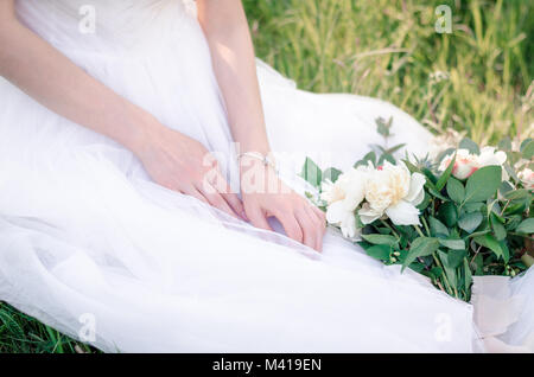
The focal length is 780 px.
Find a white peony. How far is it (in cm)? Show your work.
Pixel: (344, 200)
Opposite edges: (343, 235), (349, 171)
Size in the image = √((349 - 343)² + (235 - 171)²) = 64 px
Physical size ≈ 9.1 cm
Depth = focal length · physical size / size in the image = 780 · 9.1 / 64 = 110.9 cm
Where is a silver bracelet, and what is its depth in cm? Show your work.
Pixel: (260, 158)
Opposite edges: (240, 153), (277, 165)
Size in the image = √((277 - 240)² + (165 - 153)²) = 39 px
Physical size ≈ 5.9 cm
Depth = focal length · physical size / size in the image = 780 · 5.9 / 39 = 118.0 cm
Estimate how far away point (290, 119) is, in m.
1.334
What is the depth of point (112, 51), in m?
1.215
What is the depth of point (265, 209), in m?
1.141
